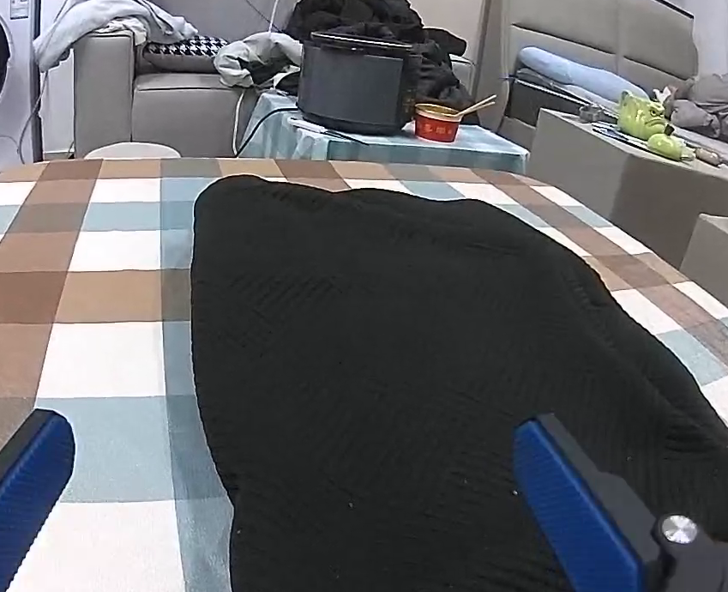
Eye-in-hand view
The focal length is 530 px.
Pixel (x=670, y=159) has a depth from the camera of 88.5 cm.
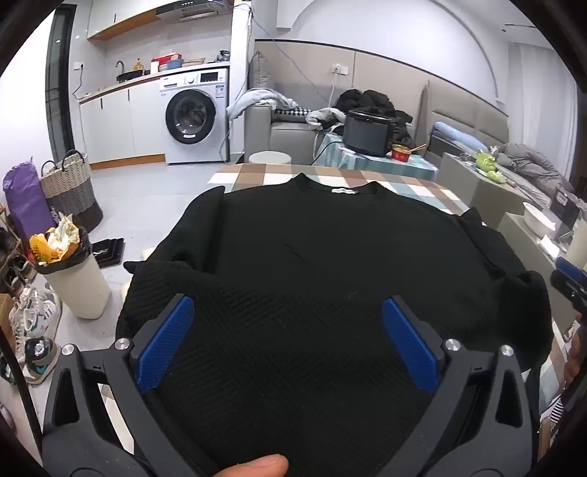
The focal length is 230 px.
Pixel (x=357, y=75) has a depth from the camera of 190.3 cm.
